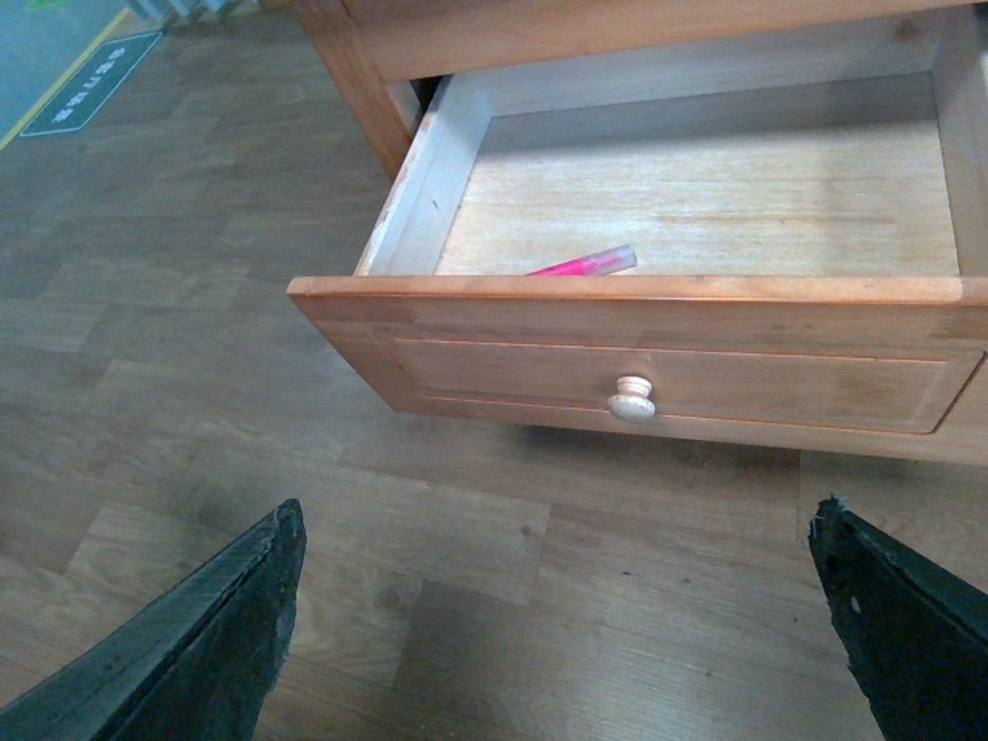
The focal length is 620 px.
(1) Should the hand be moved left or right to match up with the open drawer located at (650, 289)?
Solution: Right.
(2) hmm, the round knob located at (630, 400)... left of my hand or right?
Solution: Right.
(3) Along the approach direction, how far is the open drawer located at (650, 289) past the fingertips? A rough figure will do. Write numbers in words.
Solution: Seven inches.
